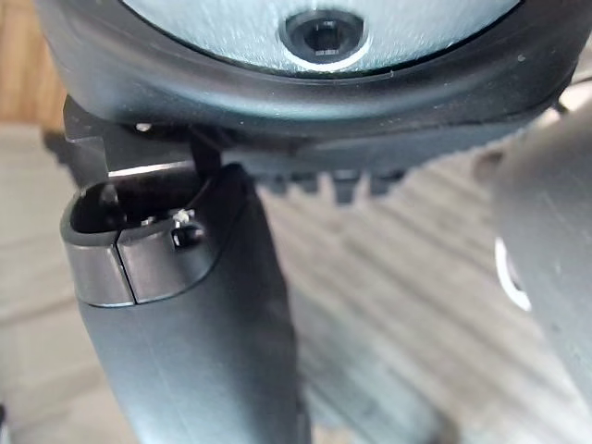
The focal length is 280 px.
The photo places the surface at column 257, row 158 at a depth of 7 cm.
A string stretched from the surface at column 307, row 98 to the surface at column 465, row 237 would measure 62 cm.
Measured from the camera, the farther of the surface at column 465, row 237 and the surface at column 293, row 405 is the surface at column 465, row 237.
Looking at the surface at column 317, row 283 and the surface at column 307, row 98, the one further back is the surface at column 317, row 283.
